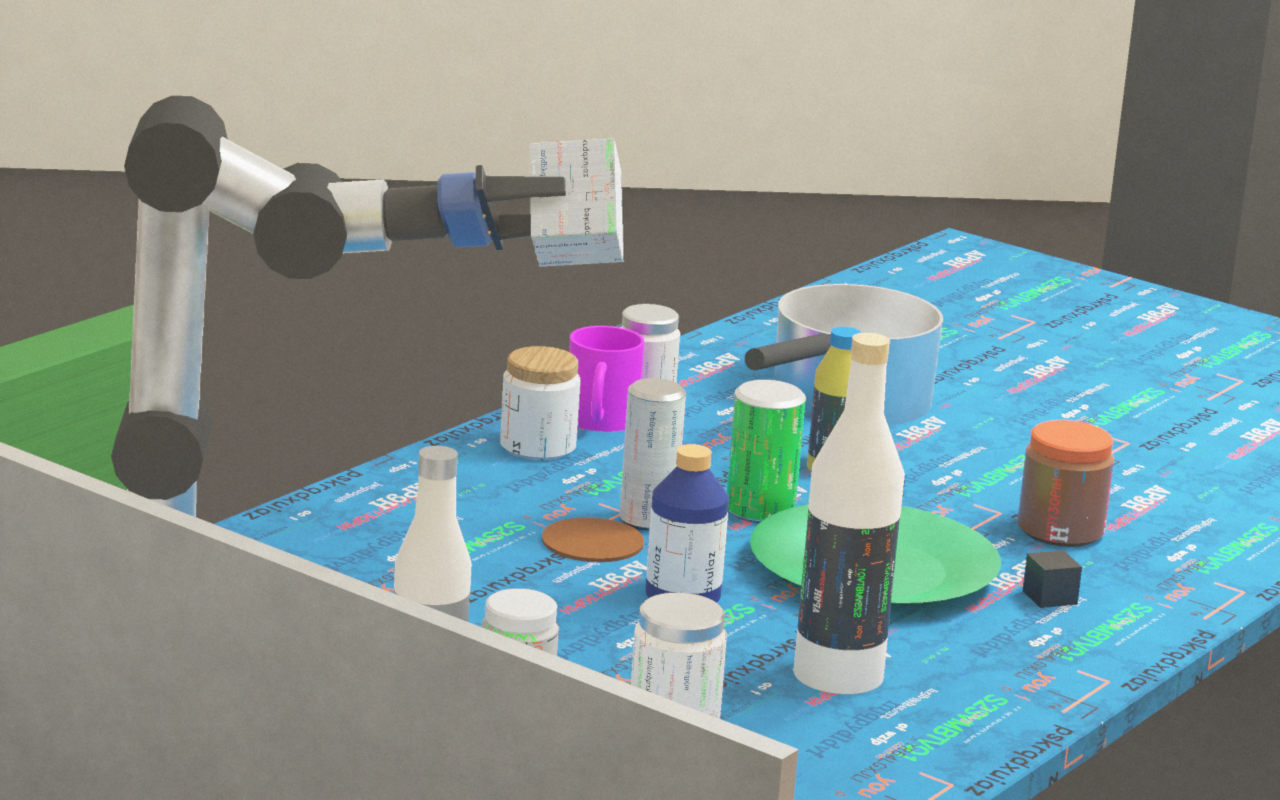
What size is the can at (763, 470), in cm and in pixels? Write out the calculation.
Physical size ≈ 13.3 cm
Edge pixels: (759, 522), (771, 380)
Size in the image = sqrt((771 - 759)^2 + (522 - 380)^2) = 143 px
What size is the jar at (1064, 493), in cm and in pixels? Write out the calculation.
Physical size ≈ 11.8 cm
Edge pixels: (1058, 545), (1074, 421)
Size in the image = sqrt((1074 - 1058)^2 + (545 - 421)^2) = 125 px
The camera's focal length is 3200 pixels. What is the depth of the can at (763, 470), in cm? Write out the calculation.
Distance = focal length * physical size / size in the image = 3200 * 13.3 / 143 = 297.6 cm
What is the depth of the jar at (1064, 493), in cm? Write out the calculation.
Distance = focal length * physical size / size in the image = 3200 * 11.8 / 125 = 302.1 cm
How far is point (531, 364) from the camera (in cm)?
308.2
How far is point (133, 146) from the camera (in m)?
2.580
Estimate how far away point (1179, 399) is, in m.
3.386
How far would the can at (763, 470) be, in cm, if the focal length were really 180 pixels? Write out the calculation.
Distance = focal length * physical size / size in the image = 180 * 13.3 / 143 = 16.7 cm
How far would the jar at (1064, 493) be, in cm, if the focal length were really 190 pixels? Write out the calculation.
Distance = focal length * physical size / size in the image = 190 * 11.8 / 125 = 17.9 cm
